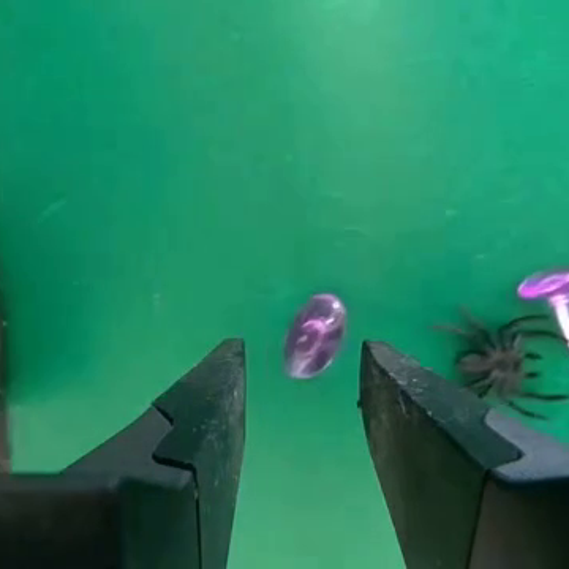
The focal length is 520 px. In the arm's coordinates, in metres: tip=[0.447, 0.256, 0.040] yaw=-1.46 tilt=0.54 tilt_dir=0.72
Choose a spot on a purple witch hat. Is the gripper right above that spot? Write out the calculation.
Purple witch hat: pixel (315, 335)
Where the gripper would land: (344, 360)
Offset right in the picture ≈ -0.006 m
Offset up in the picture ≈ 0.007 m
Picture right, in the arm's axes = (cos(yaw), sin(yaw)) = (cos(-1.46), sin(-1.46)) = (0.111, -0.994)
Picture up, in the arm's axes = (-sin(yaw), cos(yaw)) = (0.994, 0.111)
Move = offset right * picture right + offset up * picture up = -0.006 * (0.111, -0.994) + 0.007 * (0.994, 0.111) = (0.006, 0.007) m
Target = tip + move = (0.447, 0.256) + (0.006, 0.007) = (0.453, 0.263) m
Distance to move = sqrt(0.006^2 + 0.007^2) = 0.009 m
Lined up (within 0.02 m)? 0.009 < 0.02, so yes
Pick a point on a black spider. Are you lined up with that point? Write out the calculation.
Black spider: pixel (498, 362)
Where the gripper would land: (344, 360)
Offset right in the picture ≈ 0.038 m
Offset up in the picture ≈ 0.000 m
Picture right, in the arm's axes = (cos(yaw), sin(yaw)) = (cos(-1.46), sin(-1.46)) = (0.111, -0.994)
Picture up, in the arm's axes = (-sin(yaw), cos(yaw)) = (0.994, 0.111)
Move = offset right * picture right + offset up * picture up = 0.038 * (0.111, -0.994) + 0.000 * (0.994, 0.111) = (0.004, -0.038) m
Target = tip + move = (0.447, 0.256) + (0.004, -0.038) = (0.451, 0.218) m
Distance to move = sqrt(0.004^2 + (-0.038)^2) = 0.038 m
Lined up (within 0.02 m)? 0.038 >= 0.02, so no
